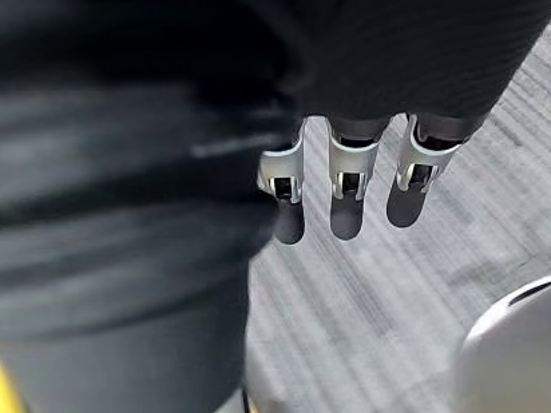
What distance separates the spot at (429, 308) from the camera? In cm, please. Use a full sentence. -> Relative to the camera, the spot at (429, 308) sits at a depth of 54.9 cm.
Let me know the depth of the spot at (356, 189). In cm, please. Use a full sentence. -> From the lens, the spot at (356, 189) is about 16.3 cm away.
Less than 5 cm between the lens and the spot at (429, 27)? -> no
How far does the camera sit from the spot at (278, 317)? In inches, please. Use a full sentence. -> Relative to the camera, the spot at (278, 317) sits at a depth of 26.2 in.
